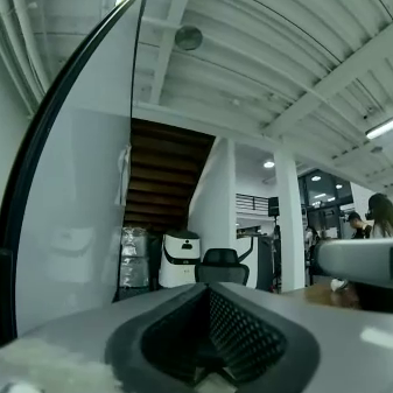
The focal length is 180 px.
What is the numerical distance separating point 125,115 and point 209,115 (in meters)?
1.674

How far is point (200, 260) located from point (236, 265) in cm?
105.5

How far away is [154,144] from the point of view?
2.469m

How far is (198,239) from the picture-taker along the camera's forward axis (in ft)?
8.442

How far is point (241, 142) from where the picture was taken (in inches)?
94.61

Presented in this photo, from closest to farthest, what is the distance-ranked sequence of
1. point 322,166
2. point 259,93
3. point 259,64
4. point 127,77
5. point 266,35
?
point 127,77
point 266,35
point 259,64
point 259,93
point 322,166

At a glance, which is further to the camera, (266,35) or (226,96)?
(226,96)

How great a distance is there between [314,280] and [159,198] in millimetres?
2861

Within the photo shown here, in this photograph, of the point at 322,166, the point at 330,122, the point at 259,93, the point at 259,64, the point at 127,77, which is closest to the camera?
the point at 127,77

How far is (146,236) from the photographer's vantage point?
2.416 m

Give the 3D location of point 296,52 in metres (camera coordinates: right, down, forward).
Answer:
(0.952, -1.375, 1.241)

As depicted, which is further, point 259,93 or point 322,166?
point 322,166

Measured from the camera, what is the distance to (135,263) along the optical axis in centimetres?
225.6

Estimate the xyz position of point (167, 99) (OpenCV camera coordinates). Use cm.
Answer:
(-34.8, -114.8, 190.8)

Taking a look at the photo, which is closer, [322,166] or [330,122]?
[330,122]

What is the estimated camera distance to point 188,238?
8.145 feet

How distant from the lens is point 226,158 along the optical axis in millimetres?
2318

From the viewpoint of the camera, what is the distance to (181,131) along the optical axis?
238.2 centimetres

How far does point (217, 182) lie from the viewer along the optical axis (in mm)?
2464

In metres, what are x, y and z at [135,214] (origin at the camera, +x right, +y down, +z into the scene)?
(-1.106, 0.344, 3.113)

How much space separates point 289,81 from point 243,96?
566 mm

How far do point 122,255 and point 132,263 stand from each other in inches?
6.22

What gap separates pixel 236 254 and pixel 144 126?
6.338 feet
